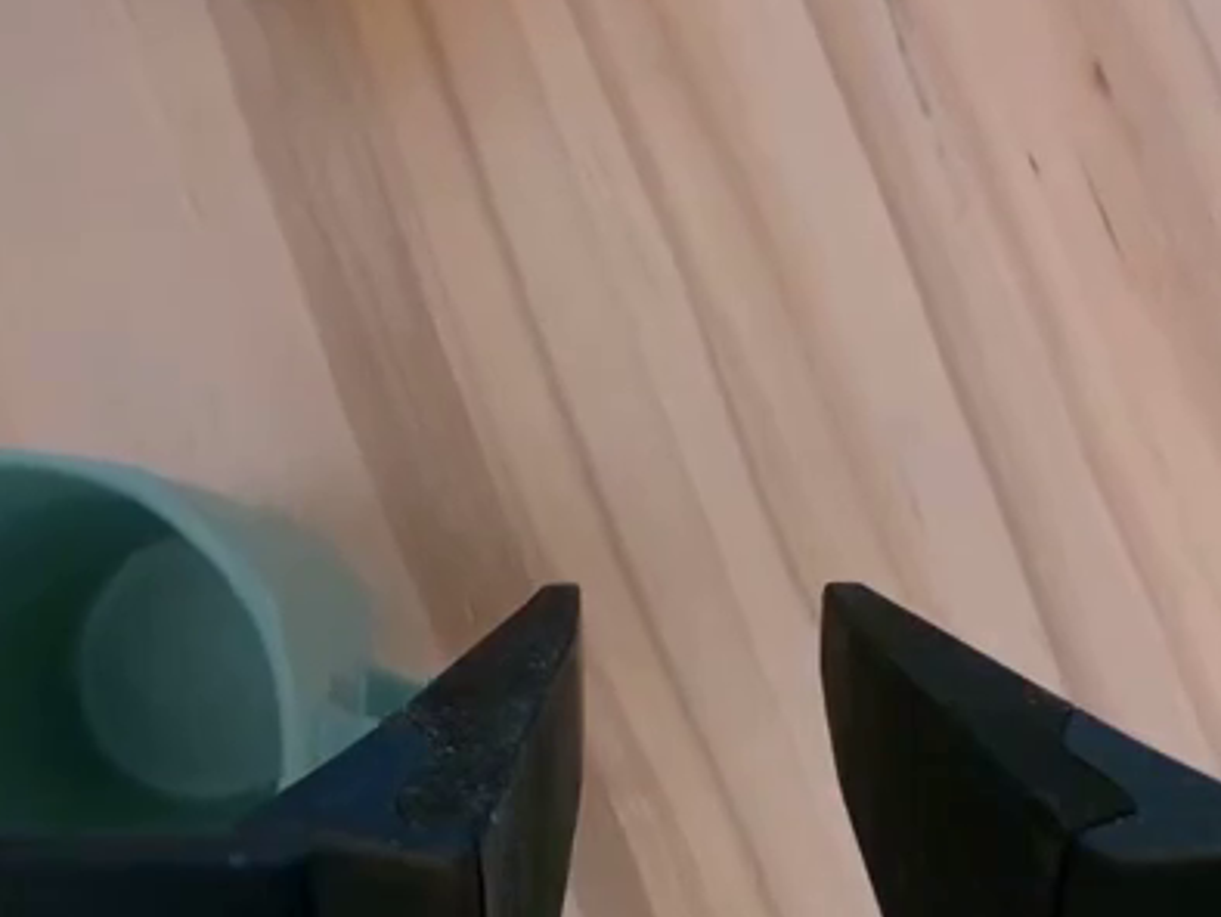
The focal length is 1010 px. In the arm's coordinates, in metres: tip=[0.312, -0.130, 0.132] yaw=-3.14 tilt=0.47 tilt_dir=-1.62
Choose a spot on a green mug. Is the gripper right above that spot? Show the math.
Green mug: at (44, 649)
Going straight down, the gripper lands at: (644, 590)
Error right in the picture ≈ -0.133 m
Error up in the picture ≈ -0.013 m
Picture right, in the arm's axes = (cos(yaw), sin(yaw)) = (cos(-3.14), sin(-3.14)) = (-1.000, -0.002)
Picture up, in the arm's axes = (-sin(yaw), cos(yaw)) = (0.002, -1.000)
Move = error right × picture right + error up × picture up = -0.133 × (-1.000, -0.002) + (-0.013) × (0.002, -1.000) = (0.133, 0.013) m
Goal = tip + move = (0.312, -0.130) + (0.133, 0.013) = (0.445, -0.117) m
Length of the move = √(0.133² + 0.013²) = 0.134 m
Lined up (within 0.02 m)? 0.134 ≥ 0.02, so no
